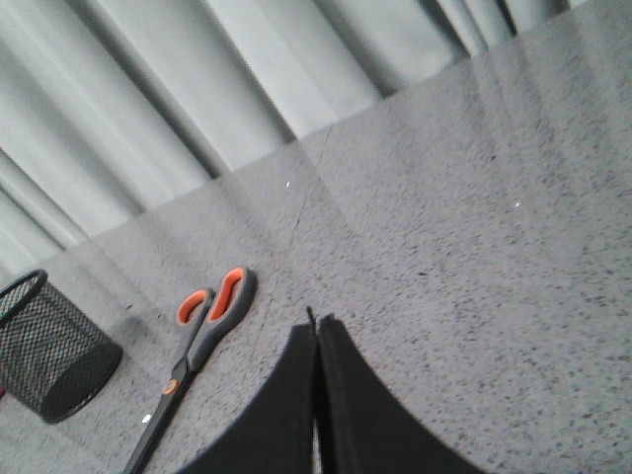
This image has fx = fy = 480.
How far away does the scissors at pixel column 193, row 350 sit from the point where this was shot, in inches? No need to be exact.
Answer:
~14 inches
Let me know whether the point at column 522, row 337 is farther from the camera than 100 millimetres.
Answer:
Yes
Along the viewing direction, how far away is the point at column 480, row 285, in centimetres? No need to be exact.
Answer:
~26 centimetres
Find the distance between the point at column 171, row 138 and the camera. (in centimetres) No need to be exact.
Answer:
~72 centimetres
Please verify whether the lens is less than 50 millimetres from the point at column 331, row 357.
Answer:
No
